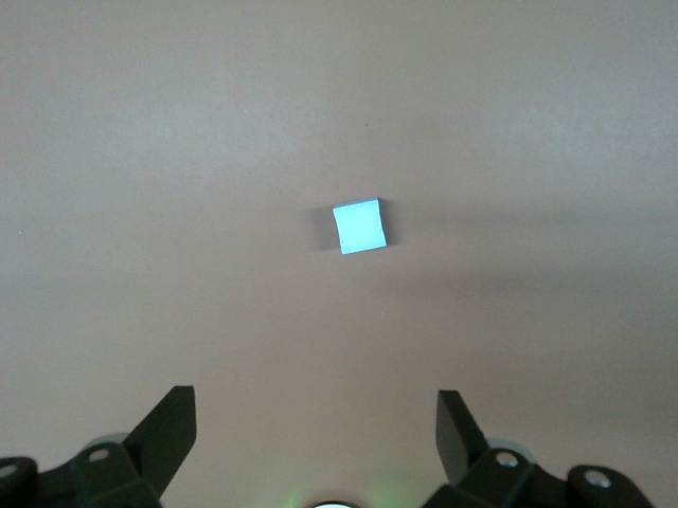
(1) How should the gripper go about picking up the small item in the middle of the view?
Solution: Turn slightly to line up with its tilted sides, then close the fingers gently on two opposite edges.
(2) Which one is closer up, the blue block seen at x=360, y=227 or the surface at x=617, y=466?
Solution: blue block seen at x=360, y=227
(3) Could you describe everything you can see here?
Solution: A small, bright light blue square object sits alone on a plain greyish-beige surface, with soft shadows on either side of it. Two black gripper fingers with round silvery fasteners reach in from the bottom corners. Between them, at the bottom edge, is part of a bright round shape with a dark rim and a faint green glow nearby.
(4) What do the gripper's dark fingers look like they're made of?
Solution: Black plastic or painted metal
